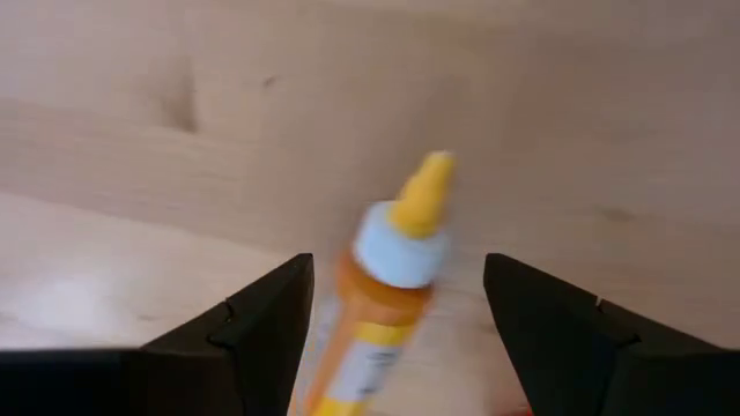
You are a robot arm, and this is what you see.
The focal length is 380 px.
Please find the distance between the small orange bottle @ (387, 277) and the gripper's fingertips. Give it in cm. About 0.8 cm
